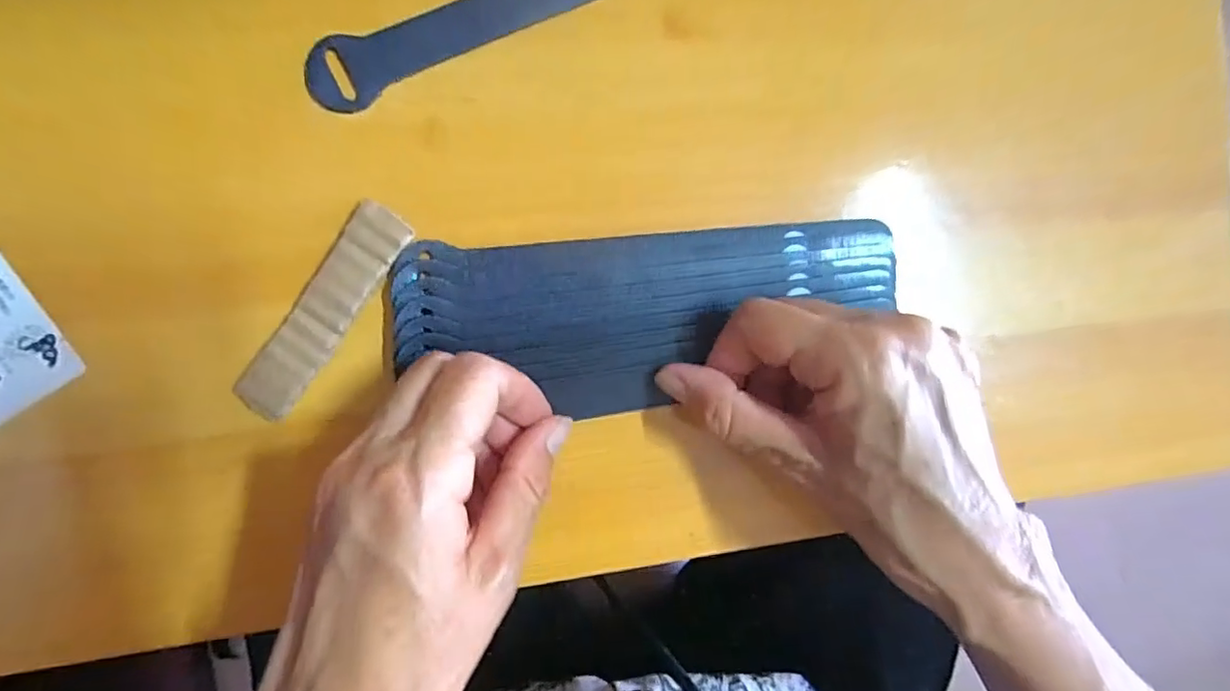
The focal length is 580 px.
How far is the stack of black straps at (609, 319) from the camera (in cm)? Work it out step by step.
Endpoints: (389, 332), (895, 306)
Real span ≈ 20.3 cm
Apparent span = sqrt((895 - 389)^2 + (332 - 306)^2) = 507 px
Depth = focal length * real span / apparent span = 580 * 20.3 / 507 = 23.2 cm
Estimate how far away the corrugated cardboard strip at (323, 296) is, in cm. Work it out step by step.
Endpoints: (391, 211), (252, 411)
Real span ≈ 9.1 cm
Apparent span = sqrt((391 - 252)^2 + (411 - 211)^2) = 244 px
Depth = focal length * real span / apparent span = 580 * 9.1 / 244 = 21.6 cm
